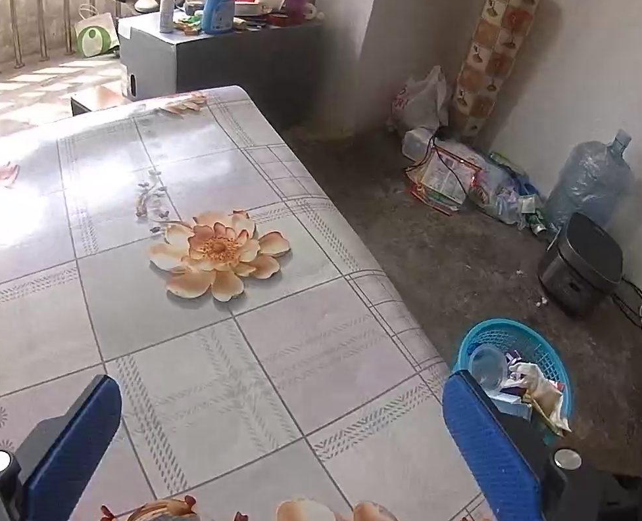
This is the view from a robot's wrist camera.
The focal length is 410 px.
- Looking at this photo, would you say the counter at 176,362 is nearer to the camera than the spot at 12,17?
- yes
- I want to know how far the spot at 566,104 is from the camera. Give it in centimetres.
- approximately 127.8 cm
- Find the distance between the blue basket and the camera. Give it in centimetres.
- approximately 66.8 cm
